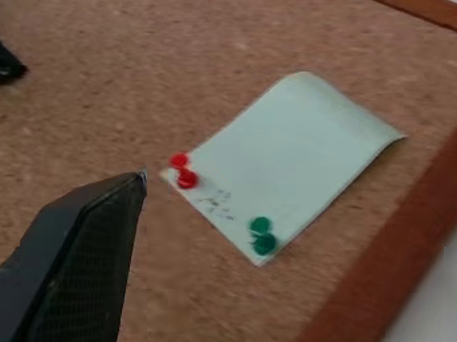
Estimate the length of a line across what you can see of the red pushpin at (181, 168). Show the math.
Physical size ≈ 1.3 cm
Edge pixels: (175, 154), (191, 189)
Size in pixels = √((191 - 175)² + (189 - 154)²) = 38 px
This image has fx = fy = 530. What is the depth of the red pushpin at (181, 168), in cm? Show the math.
Depth = focal length × physical size / size in pixels = 530 × 1.3 / 38 = 18.1 cm
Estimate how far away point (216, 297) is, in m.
0.15
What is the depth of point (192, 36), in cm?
23.1
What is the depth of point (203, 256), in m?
0.16
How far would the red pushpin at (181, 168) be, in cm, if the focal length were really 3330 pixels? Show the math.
Depth = focal length × physical size / size in pixels = 3330 × 1.3 / 38 = 113.9 cm
